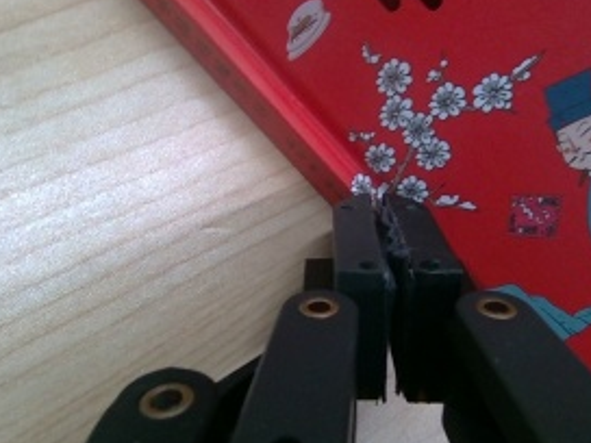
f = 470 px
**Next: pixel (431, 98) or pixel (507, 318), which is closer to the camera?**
Of the two, pixel (431, 98) and pixel (507, 318), the one nearest the camera is pixel (507, 318).

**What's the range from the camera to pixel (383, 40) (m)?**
The camera is separated from pixel (383, 40) by 0.096 m.

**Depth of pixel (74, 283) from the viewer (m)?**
The camera sees pixel (74, 283) at a depth of 0.087 m.

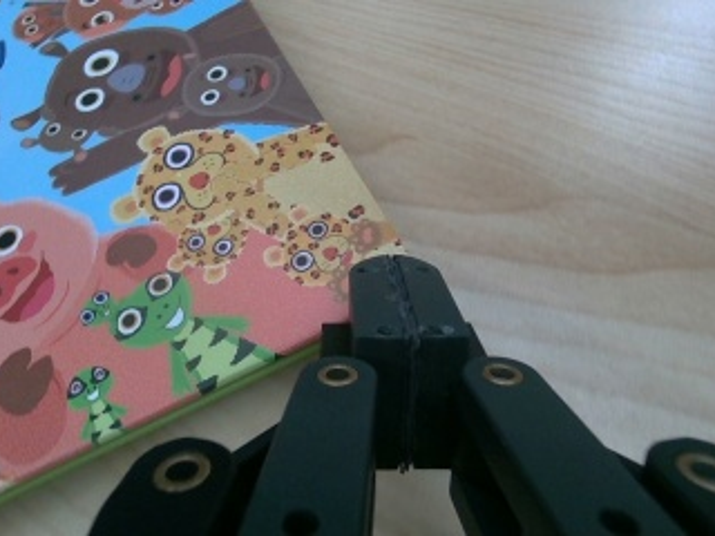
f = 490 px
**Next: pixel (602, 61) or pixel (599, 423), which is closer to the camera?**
Of the two, pixel (602, 61) and pixel (599, 423), the one nearest the camera is pixel (599, 423).

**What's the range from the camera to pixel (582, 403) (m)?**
The camera is separated from pixel (582, 403) by 0.114 m.

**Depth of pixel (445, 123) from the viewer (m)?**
The camera sees pixel (445, 123) at a depth of 0.156 m.

